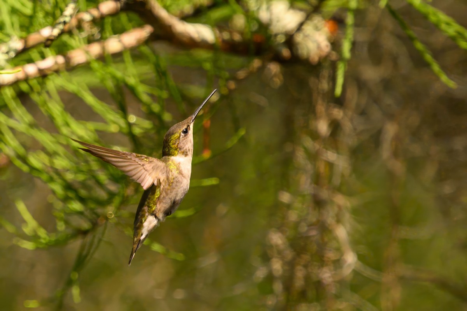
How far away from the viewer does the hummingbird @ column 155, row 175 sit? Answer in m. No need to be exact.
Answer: Approximately 0.30 m
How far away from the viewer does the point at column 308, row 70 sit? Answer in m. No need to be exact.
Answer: Approximately 0.37 m
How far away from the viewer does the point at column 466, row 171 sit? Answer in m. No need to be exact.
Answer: Approximately 0.38 m
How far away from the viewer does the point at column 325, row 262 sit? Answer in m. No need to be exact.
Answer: Approximately 0.37 m
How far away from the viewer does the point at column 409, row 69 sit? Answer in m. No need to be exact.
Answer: Approximately 0.38 m
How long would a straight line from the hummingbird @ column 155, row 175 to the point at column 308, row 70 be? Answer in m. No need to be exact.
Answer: Approximately 0.12 m
